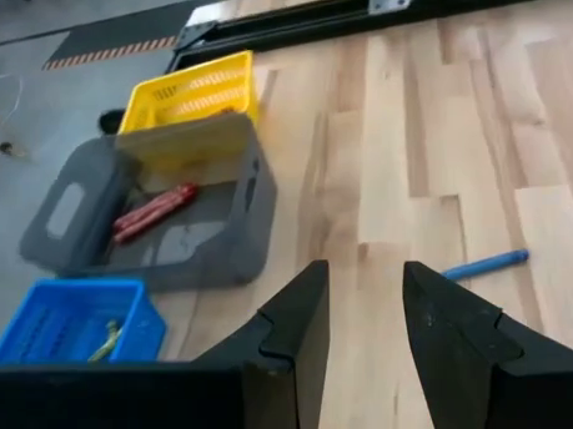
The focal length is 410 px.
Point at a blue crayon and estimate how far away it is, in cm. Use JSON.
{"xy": [506, 260], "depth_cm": 30.0}
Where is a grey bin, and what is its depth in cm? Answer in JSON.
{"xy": [204, 248], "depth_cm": 29.1}
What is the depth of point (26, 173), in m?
2.06
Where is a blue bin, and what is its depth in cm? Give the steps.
Location: (56, 333)
Edge pixels: (10, 324), (159, 317)
Apparent size = √((159 - 10)² + (324 - 317)²) = 149 px
Actual size ≈ 11.6 cm
Distance from the camera = focal length × actual size / apparent size = 410 × 11.6 / 149 = 31.9 cm
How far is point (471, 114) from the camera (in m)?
0.40
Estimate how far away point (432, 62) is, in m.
0.46
